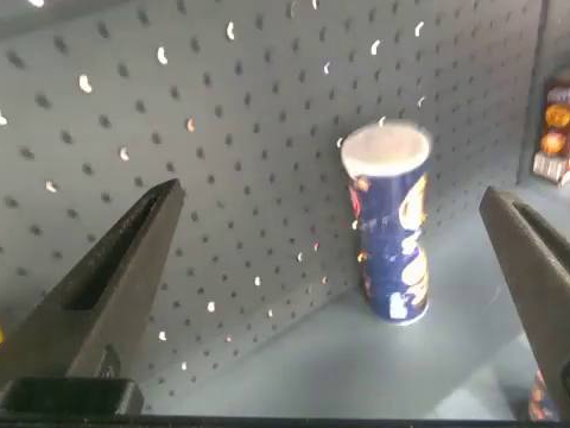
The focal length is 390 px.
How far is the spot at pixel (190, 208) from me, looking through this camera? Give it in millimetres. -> Around 314 mm.
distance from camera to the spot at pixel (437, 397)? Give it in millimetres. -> Its depth is about 345 mm.
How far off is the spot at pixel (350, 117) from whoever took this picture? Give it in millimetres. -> Estimated at 349 mm.
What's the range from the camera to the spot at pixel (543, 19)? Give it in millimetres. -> Roughly 428 mm.
